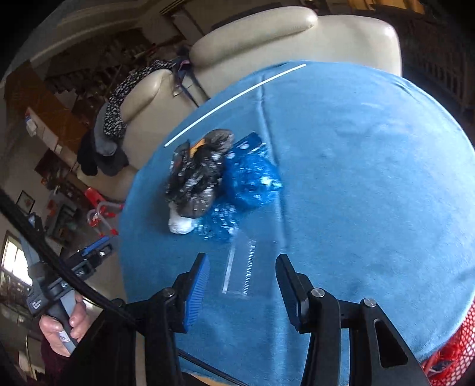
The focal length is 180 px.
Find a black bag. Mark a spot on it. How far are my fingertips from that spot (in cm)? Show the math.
Where the fingertips would meet: pixel (242, 259), depth ≈ 12.9 cm
Black bag: pixel (197, 181), depth ≈ 21.1 cm
Ahead = object depth - fingertip depth = 21.1 - 12.9 = 8.2 cm
Right of the fingertips ≈ -5.2 cm
Down from the fingertips ≈ -6.9 cm
Distance = sqrt(ahead^2 + right^2 + down^2) = sqrt(8.2^2 + (-5.2)^2 + (-6.9)^2) = 11.9 cm
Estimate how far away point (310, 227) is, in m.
0.200
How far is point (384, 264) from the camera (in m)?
0.137
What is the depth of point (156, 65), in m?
0.640
